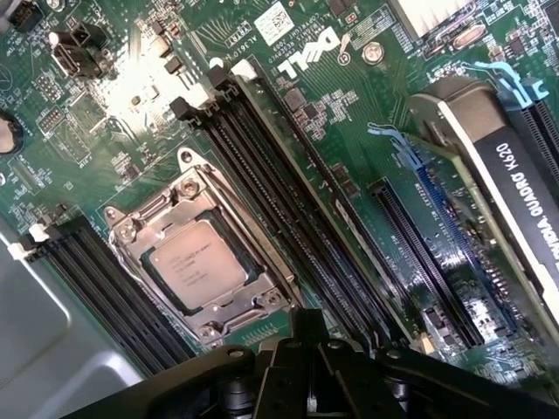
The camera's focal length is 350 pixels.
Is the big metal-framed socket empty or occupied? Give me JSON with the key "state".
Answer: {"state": "occupied"}
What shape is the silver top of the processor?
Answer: The silver top of the processor is roughly square.
ok so the metal-framed socket located at column 262, row 293 and the green DELL motherboard located at column 349, row 113, which one is further away from the camera in this shot
Answer: The metal-framed socket, I'd say.
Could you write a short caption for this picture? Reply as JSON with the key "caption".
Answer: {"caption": "A black gripper reaching over a green computer motherboard with a processor, memory slots and a graphics card"}
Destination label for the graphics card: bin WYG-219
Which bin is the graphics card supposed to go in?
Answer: The graphics card should go in bin WYG-219.
Point column 195, row 260 vs point column 277, row 387: is the first one farther from the camera?
Answer: yes
What's the camera-distance offset of point column 264, row 296 beyond point column 299, row 99? Measure in m.
Answer: 0.03 m behind.
